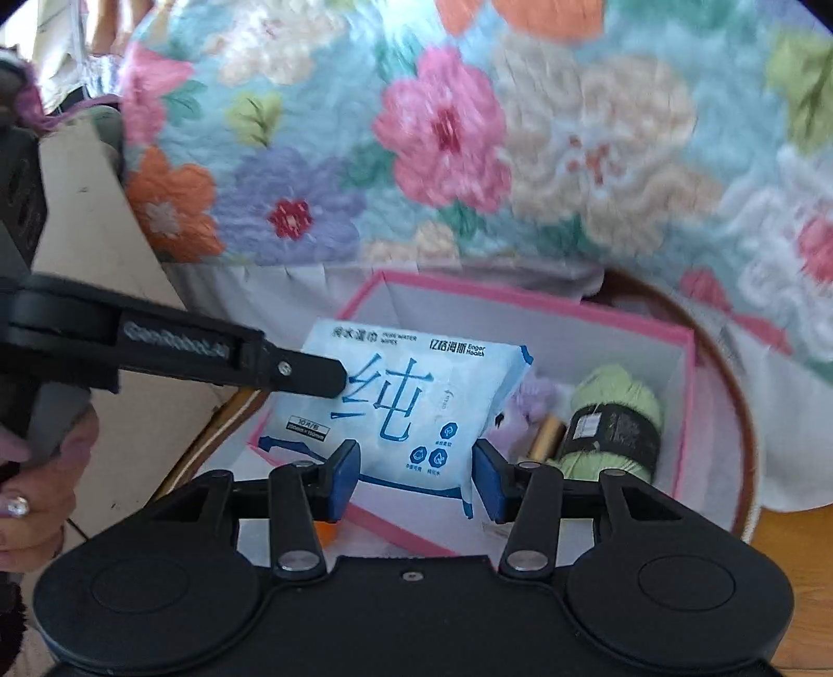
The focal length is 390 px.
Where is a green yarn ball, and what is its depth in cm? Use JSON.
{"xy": [608, 384], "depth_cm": 27.5}
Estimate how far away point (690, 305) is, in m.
0.24
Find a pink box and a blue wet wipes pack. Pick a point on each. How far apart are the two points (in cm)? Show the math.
Pink box: at (568, 337), depth ≈ 30.9 cm
Blue wet wipes pack: at (417, 400), depth ≈ 15.1 cm
Gap in the image plane ≈ 13.4 cm
Depth gap = 30.9 - 15.1 = 15.8 cm
Straight-line distance = √(gap in the image plane² + depth gap²) = √(13.4² + 15.8²) = 20.7 cm
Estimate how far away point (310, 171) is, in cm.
34.0
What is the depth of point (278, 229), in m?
0.38
